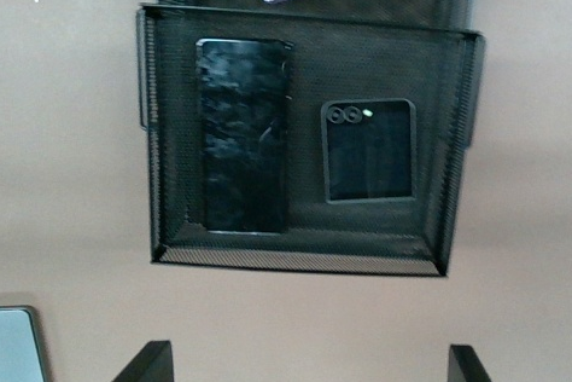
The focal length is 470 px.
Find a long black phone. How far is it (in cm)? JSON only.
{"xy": [241, 74], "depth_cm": 35.8}
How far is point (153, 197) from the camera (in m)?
0.37
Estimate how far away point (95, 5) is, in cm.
46.4
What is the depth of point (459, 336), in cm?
57.7
